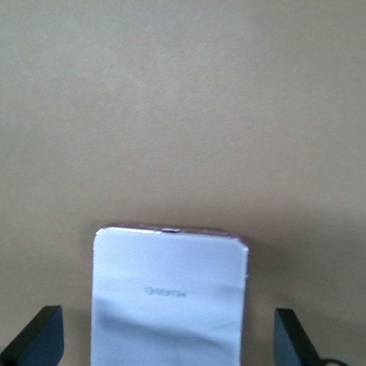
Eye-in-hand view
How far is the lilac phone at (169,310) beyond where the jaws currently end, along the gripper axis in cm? 0.7
